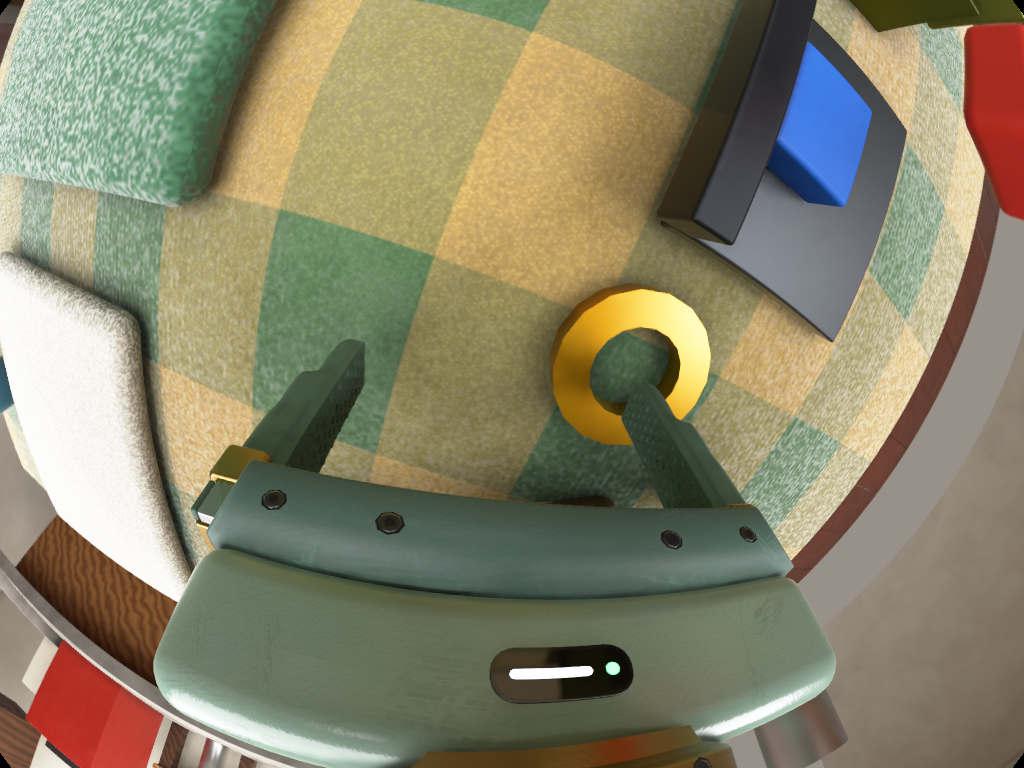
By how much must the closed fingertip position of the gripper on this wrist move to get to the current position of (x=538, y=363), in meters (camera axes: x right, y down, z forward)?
(0.017, -0.009, 0.028)

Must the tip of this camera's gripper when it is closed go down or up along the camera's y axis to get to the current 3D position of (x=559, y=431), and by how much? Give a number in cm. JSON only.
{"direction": "down", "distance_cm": 2.6}

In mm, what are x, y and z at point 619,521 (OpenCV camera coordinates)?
(20, 26, 66)

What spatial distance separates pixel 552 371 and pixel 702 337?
0.074 metres

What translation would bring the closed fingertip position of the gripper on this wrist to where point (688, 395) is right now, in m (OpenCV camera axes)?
(0.093, 0.006, 0.024)

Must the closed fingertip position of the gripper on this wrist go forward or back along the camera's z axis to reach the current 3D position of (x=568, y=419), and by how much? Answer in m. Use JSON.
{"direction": "forward", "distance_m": 0.026}

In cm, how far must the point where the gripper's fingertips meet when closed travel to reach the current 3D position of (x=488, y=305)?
3.8

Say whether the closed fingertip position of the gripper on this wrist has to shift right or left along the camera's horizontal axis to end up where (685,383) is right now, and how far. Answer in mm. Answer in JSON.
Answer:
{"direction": "right", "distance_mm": 89}

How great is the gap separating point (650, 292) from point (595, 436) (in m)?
0.075

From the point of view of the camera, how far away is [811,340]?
18.1 cm

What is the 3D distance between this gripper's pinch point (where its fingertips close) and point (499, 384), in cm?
3.2

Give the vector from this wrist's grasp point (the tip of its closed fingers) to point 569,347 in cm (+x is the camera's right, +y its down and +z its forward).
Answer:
(2.9, -1.5, 1.0)

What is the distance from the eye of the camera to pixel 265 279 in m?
0.154

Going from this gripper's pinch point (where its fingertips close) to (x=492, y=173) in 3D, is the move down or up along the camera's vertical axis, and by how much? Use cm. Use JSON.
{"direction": "up", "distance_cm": 8.7}

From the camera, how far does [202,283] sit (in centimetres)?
15.1

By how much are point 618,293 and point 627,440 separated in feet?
0.249

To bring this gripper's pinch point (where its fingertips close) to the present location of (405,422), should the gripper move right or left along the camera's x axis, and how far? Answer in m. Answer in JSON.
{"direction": "left", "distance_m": 0.051}

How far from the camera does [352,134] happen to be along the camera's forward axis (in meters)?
0.129

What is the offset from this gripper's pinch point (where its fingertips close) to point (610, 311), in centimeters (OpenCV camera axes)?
(4.6, -3.0, 0.4)

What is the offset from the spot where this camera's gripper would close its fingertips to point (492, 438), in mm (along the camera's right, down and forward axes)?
(-6, 29, 46)
